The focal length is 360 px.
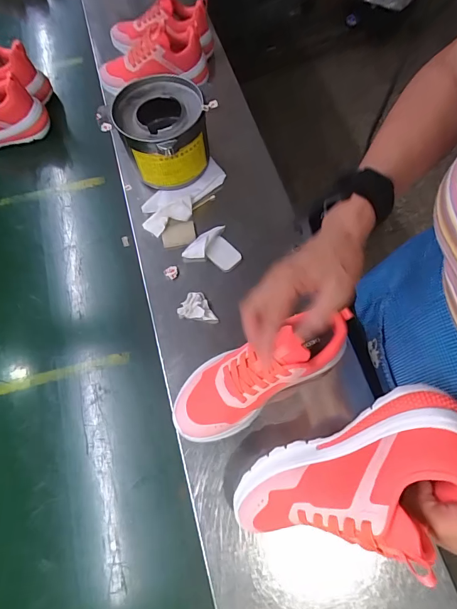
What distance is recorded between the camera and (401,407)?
1.071 ft

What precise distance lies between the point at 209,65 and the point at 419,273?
2.025ft

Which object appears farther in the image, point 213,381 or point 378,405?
point 213,381

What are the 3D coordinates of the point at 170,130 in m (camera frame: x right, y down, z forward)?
(-0.087, -0.261, 0.545)

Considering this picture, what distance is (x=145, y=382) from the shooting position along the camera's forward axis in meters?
0.535

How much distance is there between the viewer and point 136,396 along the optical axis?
52.8 centimetres

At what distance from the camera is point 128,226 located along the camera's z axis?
627 millimetres

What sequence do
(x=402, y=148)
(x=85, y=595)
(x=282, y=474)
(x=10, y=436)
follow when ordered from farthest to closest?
(x=10, y=436) → (x=85, y=595) → (x=282, y=474) → (x=402, y=148)

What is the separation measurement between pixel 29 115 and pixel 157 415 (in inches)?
23.89

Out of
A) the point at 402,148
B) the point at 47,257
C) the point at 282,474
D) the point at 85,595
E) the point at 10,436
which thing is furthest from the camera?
the point at 47,257

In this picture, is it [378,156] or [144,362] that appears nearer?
[378,156]

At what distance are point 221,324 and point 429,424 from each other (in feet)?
1.006

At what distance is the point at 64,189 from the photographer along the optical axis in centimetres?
67.3

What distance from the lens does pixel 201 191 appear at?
0.615 meters

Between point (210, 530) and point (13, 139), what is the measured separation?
756mm

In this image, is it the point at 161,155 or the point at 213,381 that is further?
the point at 161,155

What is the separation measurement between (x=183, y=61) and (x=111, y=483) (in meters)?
0.737

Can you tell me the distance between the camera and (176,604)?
43.0 centimetres

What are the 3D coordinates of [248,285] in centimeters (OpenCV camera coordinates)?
(3.1, -2.9, 55.5)

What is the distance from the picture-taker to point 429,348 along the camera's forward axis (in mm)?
417

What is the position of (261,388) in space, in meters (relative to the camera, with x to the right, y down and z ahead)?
(0.038, 0.097, 0.417)

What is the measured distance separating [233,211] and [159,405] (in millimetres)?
328

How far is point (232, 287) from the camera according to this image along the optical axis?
21.98 inches
